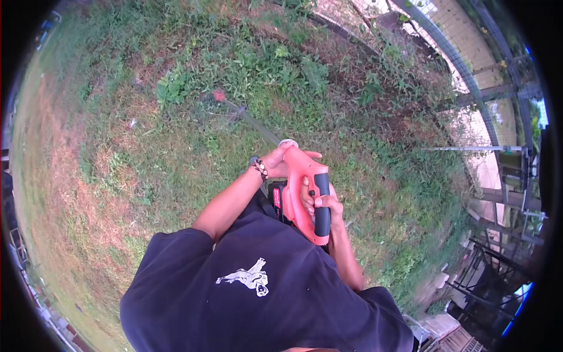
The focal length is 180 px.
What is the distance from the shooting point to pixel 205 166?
126.2cm

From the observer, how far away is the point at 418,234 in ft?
4.656

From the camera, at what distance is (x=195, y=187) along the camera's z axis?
1249 millimetres

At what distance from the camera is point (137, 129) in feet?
3.719

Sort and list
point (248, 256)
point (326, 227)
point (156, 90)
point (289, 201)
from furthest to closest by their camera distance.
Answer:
1. point (156, 90)
2. point (289, 201)
3. point (326, 227)
4. point (248, 256)

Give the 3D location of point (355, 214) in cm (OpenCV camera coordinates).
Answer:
(64.3, 35.7, 134.0)

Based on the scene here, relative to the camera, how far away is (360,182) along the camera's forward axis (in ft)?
4.375

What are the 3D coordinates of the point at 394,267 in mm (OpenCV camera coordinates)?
(1230, 1010, 1387)

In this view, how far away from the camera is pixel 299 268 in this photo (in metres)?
0.251

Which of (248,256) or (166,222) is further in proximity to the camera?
(166,222)

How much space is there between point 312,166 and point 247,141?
0.961 meters

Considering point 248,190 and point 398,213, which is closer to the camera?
point 248,190

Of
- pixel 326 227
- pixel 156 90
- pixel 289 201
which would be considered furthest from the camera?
pixel 156 90

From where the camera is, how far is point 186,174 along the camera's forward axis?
4.025 feet

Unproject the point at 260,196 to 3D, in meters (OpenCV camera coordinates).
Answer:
(-0.049, 0.078, 0.542)

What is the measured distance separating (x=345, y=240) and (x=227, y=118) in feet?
3.668

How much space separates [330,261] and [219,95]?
3.684 ft

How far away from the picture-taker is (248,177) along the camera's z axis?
44.5 cm

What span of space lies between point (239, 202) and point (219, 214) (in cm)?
6.0

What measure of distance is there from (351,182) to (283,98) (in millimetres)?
834

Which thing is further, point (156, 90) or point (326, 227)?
point (156, 90)

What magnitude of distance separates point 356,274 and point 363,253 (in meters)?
1.321

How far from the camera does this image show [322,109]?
1.305m
